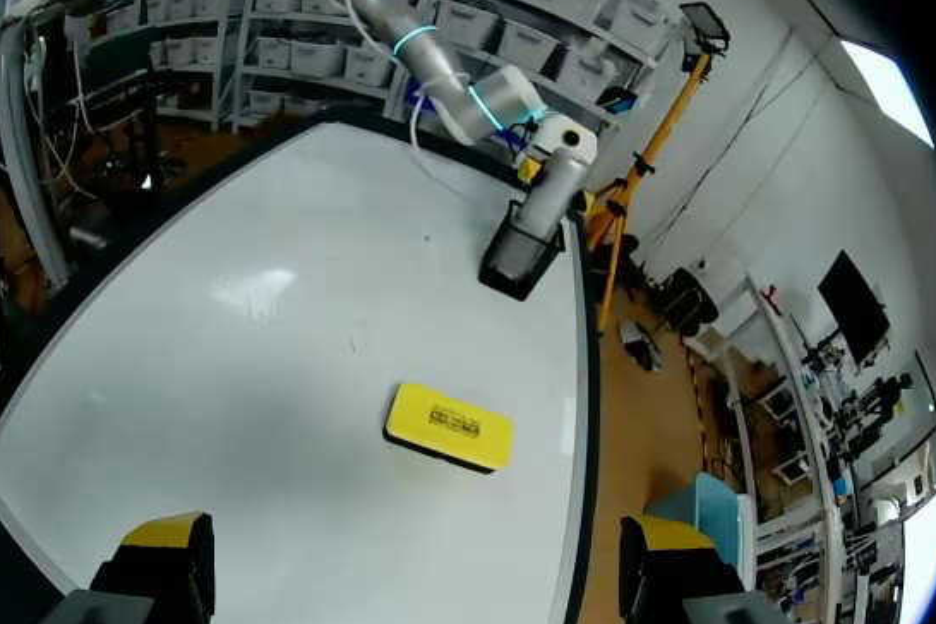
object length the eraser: 11.3 centimeters
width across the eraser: 5.2 centimeters
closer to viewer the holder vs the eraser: The eraser
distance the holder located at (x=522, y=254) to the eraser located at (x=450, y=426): 24.2 centimeters
